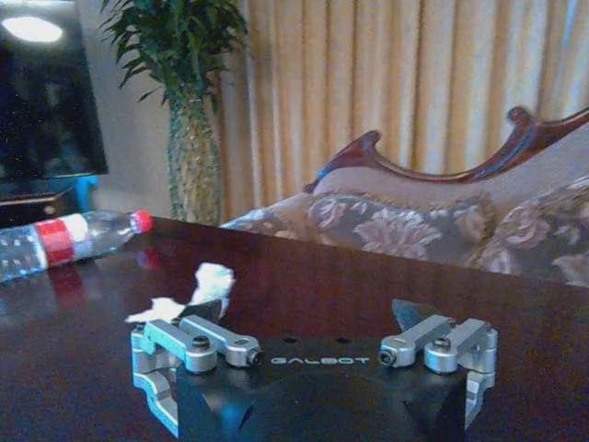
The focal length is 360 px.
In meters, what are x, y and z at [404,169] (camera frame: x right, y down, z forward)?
(0.499, -0.236, 1.586)

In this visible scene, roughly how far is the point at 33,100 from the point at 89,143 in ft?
1.099

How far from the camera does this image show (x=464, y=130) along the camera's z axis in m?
1.866

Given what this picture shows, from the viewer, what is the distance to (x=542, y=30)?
157.3 cm

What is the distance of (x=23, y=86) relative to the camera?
191.2 cm

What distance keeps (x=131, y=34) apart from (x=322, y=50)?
1055 millimetres

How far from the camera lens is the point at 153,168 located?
2744 mm

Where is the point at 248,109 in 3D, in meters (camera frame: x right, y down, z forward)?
(-0.298, -0.792, 2.489)

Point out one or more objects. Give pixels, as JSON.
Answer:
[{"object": "red label", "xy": [65, 242]}, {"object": "crumpled white paper scrap", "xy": [213, 277]}]

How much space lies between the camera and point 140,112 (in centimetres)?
260.0

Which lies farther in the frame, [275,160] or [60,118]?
[275,160]

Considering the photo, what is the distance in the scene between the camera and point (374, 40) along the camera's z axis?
1956mm

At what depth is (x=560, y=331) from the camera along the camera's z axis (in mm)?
282

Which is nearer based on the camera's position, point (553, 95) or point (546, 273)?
point (546, 273)

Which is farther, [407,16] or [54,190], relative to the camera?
[54,190]

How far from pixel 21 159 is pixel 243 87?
4.559 ft

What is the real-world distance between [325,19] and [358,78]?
0.393 metres

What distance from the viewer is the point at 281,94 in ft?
7.672
